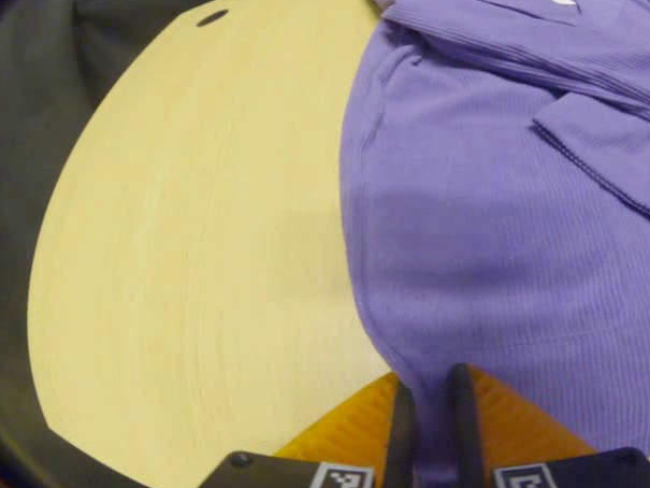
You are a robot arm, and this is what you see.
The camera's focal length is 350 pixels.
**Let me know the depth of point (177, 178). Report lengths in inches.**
10.6 in

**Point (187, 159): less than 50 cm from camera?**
yep

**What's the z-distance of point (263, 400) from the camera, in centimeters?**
16.9 cm

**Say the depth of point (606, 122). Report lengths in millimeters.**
149 mm

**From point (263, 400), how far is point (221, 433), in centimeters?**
4.2 cm

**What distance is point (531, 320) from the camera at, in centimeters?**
13.4 cm

